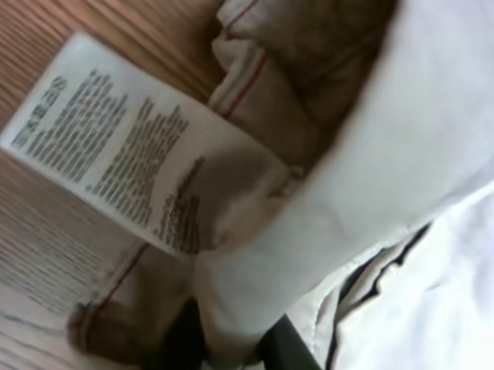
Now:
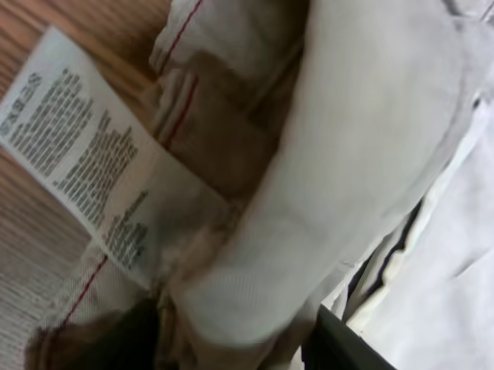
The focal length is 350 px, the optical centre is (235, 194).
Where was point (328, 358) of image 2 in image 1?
on the gripper
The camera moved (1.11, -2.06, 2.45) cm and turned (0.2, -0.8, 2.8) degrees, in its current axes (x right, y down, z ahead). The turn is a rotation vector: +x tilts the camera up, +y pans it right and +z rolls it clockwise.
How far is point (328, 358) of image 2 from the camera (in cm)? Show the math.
In image 1: it moves with the camera, so can't triangulate
Depth by eye ~ 7.5 cm
